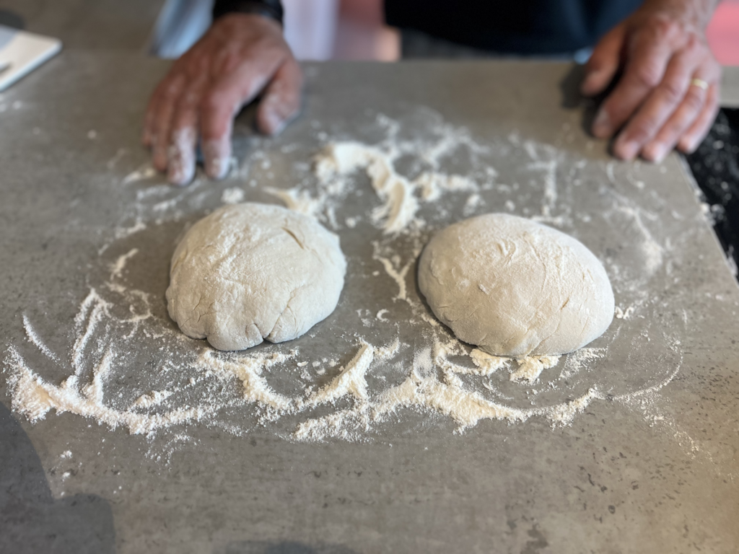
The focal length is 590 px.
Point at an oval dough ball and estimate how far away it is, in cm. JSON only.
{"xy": [516, 286], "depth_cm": 54.5}
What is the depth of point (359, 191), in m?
0.681
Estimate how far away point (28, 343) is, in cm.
55.6
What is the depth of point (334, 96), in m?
0.780
